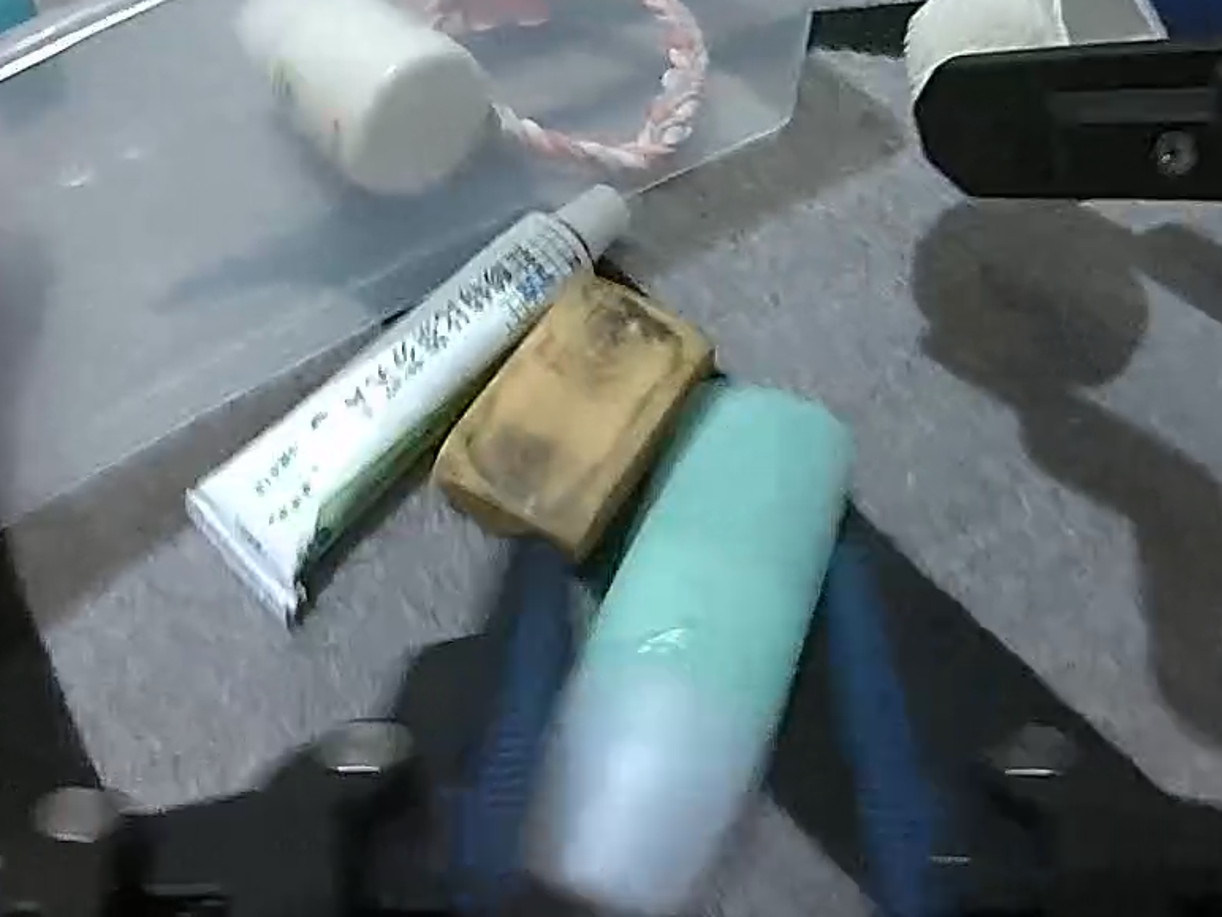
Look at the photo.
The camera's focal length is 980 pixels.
### So the gripper opens to 0.4 inches. Is the tan block at 575,415 too wide for it?
yes

### Determine if the mint green bottle sits right or left of the white tube in the picture.
right

### To reach the tan block at 575,415 in this image, which way should the mint green bottle go vertically?
up

